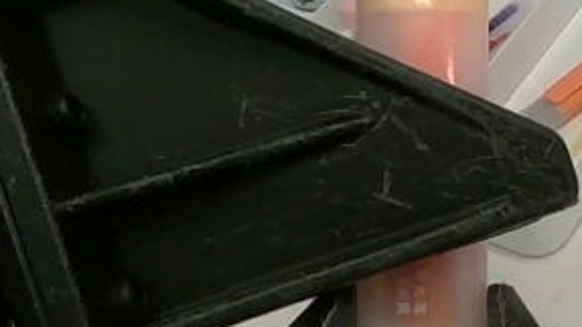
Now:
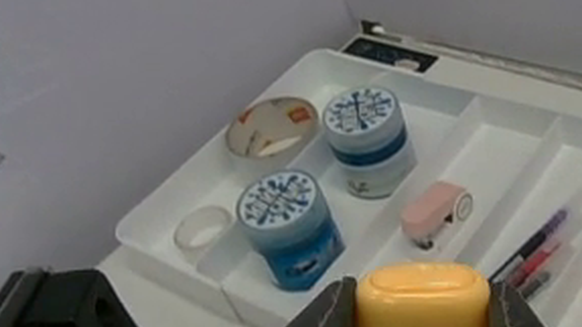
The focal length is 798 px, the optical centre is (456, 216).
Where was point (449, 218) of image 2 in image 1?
hidden
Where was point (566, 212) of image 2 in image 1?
[517, 6]
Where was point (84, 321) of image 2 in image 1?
moved
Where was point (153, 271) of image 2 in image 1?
hidden
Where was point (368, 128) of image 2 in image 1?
out of view
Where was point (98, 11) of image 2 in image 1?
out of view
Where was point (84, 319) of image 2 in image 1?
moved
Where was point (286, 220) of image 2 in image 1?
hidden
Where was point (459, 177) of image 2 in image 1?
out of view
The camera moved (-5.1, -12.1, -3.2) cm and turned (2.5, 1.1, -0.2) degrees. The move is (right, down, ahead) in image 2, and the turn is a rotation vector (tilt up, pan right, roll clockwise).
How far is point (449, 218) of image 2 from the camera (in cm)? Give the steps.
Same point in image 1: hidden, so can't triangulate
Depth by eye ≈ 61.0 cm
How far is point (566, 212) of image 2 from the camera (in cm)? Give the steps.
Same point in image 1: (517, 6)
Lens distortion: small
Without the rotation = (517, 6) rotated by (-2.5, -1.1, 0.2) degrees = (502, 43)
Disparity in y = 43 − 212 = -169 px
Pixels from centre = 43 − 216 = -173 px
Depth = (focal length × move down − pixels from centre × move ahead) / disparity = (798 × (-12.1) − (-173) × (-3.2)) / (-169) = (-9655.8 − 553.6) / (-169) = -10209.4 / (-169) = 60.4 cm
